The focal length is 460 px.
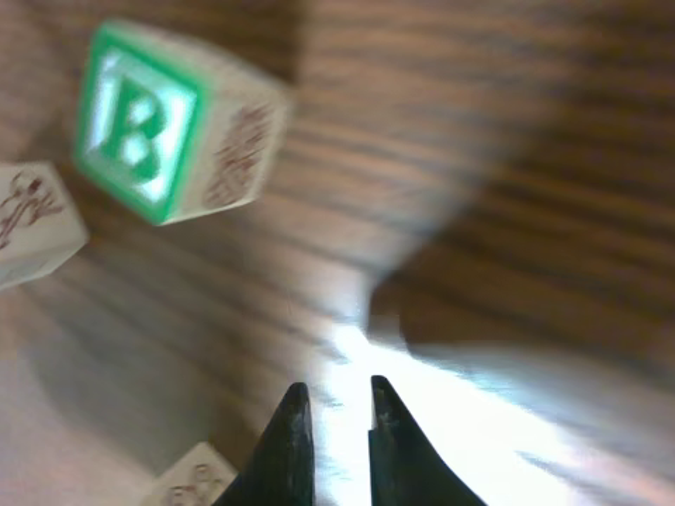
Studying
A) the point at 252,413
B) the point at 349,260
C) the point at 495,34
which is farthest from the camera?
the point at 252,413

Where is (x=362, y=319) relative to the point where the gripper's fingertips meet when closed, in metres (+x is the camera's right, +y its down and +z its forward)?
(0.008, -0.018, 0.015)

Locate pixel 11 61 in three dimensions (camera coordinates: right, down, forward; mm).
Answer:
(-104, -61, 142)

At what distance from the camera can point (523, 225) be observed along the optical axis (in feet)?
0.297

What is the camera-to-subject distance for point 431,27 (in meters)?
0.089

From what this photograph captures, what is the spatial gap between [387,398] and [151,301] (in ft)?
0.293

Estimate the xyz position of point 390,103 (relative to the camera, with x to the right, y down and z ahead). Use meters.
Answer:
(0.011, -0.031, 0.095)

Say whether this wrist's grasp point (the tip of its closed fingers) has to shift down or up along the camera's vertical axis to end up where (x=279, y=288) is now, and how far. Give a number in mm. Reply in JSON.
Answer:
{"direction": "up", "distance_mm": 25}

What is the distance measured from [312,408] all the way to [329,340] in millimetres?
22

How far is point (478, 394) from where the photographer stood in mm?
103

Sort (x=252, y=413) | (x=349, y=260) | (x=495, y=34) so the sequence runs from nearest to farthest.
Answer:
(x=495, y=34)
(x=349, y=260)
(x=252, y=413)

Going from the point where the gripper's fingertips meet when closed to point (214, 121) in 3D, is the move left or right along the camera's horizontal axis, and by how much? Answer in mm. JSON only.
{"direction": "left", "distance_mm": 21}

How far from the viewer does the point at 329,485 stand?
12.7 centimetres

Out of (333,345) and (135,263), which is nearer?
(333,345)

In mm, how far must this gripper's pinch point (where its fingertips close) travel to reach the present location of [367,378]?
21

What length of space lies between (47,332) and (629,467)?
18.5cm

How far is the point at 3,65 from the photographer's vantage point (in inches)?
5.67

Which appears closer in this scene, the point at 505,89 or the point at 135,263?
the point at 505,89

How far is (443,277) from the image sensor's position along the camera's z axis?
100 mm

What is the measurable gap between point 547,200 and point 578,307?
22 mm

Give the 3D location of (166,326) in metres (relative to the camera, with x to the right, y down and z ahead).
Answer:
(-0.053, 0.023, 0.140)

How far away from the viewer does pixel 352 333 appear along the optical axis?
4.43 inches

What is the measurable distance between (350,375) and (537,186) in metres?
0.063

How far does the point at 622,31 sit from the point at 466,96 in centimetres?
2.7

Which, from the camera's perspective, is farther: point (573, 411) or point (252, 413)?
point (252, 413)

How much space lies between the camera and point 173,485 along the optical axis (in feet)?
0.474

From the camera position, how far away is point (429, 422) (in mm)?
109
